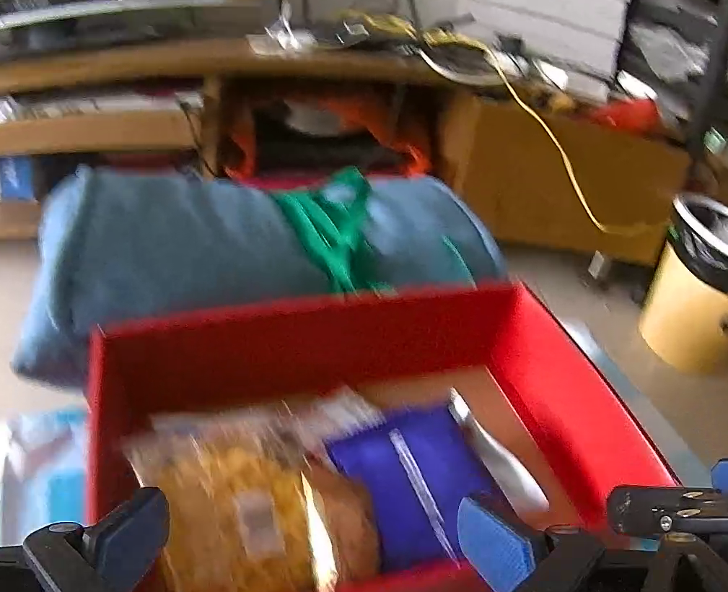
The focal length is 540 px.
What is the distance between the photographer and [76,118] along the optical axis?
28.94 inches

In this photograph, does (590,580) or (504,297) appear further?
(504,297)

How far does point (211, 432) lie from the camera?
0.796 feet

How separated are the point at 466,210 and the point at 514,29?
0.814m

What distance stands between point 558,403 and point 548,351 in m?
0.035

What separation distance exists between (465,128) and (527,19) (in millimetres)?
450

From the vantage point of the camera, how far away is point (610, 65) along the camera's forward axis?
1116 mm

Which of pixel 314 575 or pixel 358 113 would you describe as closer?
pixel 314 575

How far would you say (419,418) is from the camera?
294 millimetres

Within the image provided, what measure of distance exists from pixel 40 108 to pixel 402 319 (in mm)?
753

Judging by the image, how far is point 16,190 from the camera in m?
0.866

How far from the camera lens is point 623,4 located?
1.029m

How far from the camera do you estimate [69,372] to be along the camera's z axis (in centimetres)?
30.2

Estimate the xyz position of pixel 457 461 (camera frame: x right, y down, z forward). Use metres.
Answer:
(0.050, 0.086, 0.272)

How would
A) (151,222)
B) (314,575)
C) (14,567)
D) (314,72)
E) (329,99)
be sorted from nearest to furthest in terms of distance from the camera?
(14,567)
(314,575)
(151,222)
(314,72)
(329,99)

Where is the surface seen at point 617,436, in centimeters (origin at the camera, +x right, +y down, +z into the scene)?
(15.0, 7.6, 28.3)

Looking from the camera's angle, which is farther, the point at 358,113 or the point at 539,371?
the point at 358,113

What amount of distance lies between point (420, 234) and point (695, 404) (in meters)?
0.745

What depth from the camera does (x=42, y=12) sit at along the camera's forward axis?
80.8cm

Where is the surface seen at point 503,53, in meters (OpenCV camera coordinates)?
(0.279, -0.482, 0.966)

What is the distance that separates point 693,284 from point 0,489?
40.11 inches

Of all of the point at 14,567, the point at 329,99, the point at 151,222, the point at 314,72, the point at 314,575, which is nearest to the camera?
the point at 14,567

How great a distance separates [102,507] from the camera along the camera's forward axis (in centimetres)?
20.0
